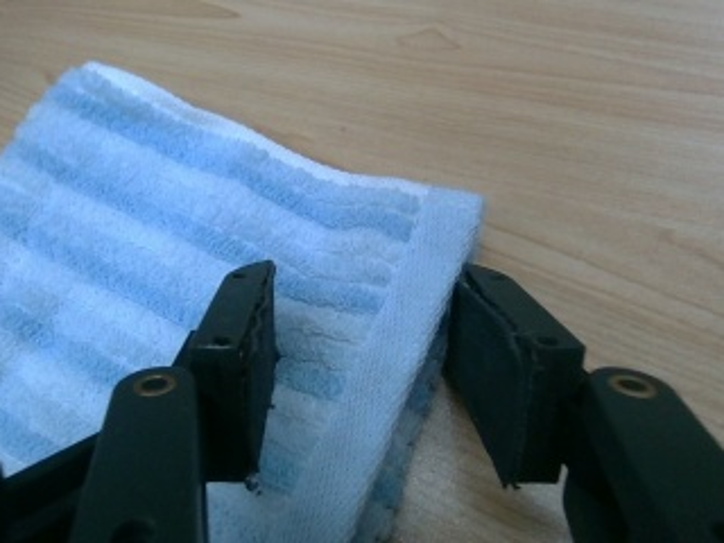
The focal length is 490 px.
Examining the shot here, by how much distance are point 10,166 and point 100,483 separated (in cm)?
10.7

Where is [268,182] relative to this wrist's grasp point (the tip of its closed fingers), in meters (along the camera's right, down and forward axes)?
(-0.022, -0.027, 0.001)

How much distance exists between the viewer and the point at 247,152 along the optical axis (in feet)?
0.39

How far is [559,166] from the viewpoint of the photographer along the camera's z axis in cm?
13.8

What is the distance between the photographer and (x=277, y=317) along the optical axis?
0.10 meters

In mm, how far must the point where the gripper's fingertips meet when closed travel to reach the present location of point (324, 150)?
55

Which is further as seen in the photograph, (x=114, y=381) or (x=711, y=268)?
(x=711, y=268)

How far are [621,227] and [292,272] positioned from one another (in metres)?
0.08

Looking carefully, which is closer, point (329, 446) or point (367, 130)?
point (329, 446)

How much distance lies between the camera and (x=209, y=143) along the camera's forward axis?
0.12 metres

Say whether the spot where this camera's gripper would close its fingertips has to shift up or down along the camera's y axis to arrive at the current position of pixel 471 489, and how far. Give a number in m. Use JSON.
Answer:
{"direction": "down", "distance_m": 0.037}

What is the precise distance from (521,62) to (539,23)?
0.02 meters

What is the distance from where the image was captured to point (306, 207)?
0.360ft

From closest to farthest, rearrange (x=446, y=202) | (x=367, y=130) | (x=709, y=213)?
(x=446, y=202) < (x=709, y=213) < (x=367, y=130)

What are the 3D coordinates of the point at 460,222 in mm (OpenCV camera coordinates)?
(20, -10, 101)

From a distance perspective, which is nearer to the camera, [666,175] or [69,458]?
[69,458]

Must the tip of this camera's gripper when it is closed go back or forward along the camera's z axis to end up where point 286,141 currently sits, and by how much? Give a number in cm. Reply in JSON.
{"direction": "forward", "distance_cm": 3.6}

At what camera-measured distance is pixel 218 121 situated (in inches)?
4.81

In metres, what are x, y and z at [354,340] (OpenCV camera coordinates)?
(-0.002, 0.013, 0.093)

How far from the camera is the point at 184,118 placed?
12.1 centimetres

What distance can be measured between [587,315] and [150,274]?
0.10 metres

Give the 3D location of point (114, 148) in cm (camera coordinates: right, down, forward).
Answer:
(-6.3, -3.2, 12.1)

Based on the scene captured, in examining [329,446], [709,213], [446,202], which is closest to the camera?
[329,446]

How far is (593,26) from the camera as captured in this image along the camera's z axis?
0.542ft

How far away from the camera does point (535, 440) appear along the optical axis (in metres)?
0.07

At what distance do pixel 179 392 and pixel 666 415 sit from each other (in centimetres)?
6.1

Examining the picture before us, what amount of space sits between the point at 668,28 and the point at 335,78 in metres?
0.11
